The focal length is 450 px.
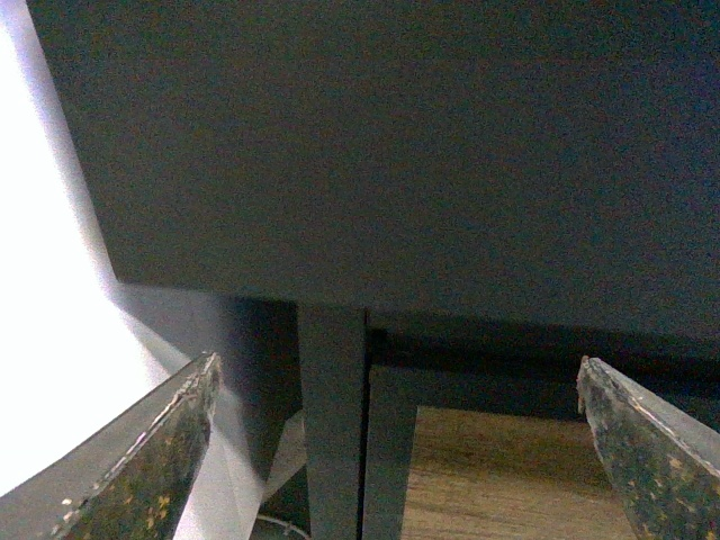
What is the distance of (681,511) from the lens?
0.07 meters

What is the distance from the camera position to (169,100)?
0.17m

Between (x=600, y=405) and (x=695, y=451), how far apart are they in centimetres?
2.2

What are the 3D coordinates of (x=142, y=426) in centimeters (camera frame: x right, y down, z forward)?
(-3.6, 2.5, 7.3)

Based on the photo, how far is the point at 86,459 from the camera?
6.6cm

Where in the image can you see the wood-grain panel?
(507, 473)

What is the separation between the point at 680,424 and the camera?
7.6 centimetres

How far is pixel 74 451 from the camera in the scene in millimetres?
68

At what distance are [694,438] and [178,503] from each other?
9.1cm

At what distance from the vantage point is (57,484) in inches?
2.43

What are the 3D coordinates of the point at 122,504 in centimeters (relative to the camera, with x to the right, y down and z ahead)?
(-3.5, 3.4, 6.6)

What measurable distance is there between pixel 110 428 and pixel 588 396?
94 millimetres

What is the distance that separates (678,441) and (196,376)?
0.281 feet

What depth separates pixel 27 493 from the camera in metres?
0.06

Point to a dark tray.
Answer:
[395, 146]

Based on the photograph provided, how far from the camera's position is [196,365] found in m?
0.09
